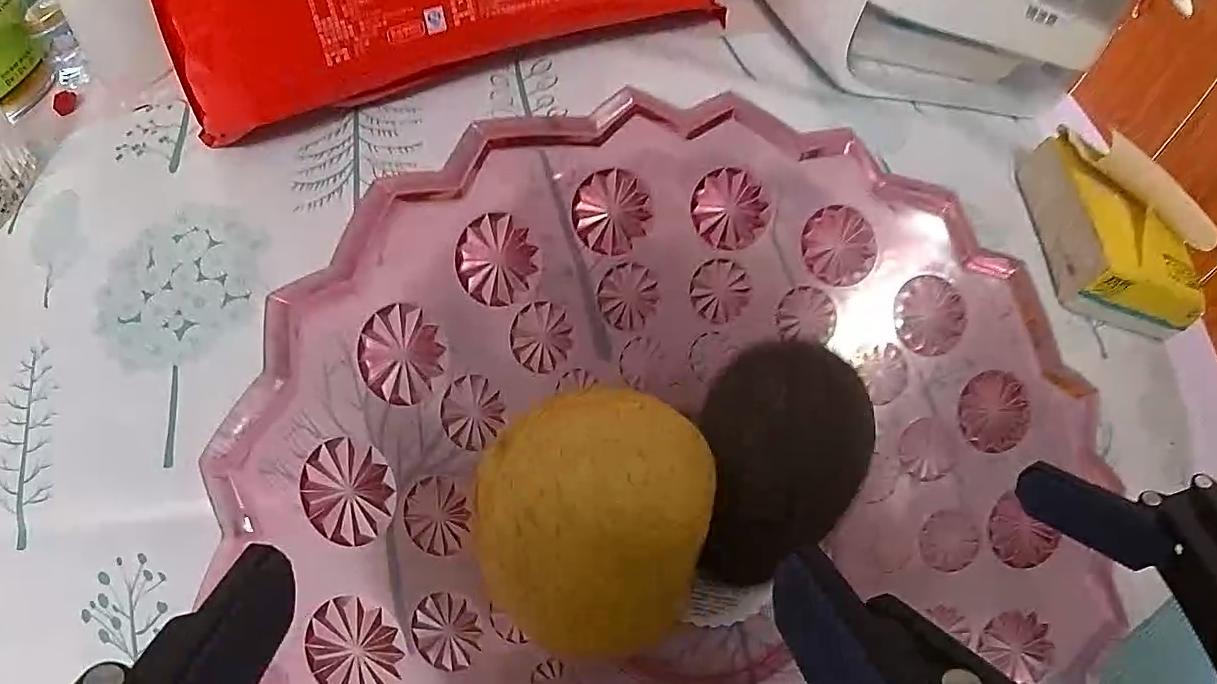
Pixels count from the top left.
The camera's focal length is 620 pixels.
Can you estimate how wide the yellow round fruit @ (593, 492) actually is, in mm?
54mm

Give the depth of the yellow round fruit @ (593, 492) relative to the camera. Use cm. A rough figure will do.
13cm

